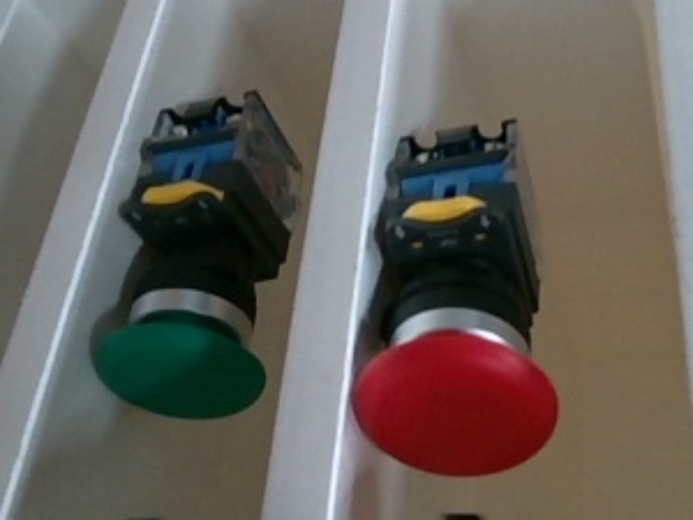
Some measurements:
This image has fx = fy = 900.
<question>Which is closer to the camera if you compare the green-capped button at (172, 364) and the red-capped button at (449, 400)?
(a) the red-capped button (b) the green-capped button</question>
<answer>(a)</answer>
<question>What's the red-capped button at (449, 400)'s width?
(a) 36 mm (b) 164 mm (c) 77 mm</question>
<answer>(a)</answer>
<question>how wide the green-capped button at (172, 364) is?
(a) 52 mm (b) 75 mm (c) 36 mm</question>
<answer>(c)</answer>
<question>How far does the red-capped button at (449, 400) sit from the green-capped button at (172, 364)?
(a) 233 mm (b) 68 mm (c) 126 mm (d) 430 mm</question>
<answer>(b)</answer>
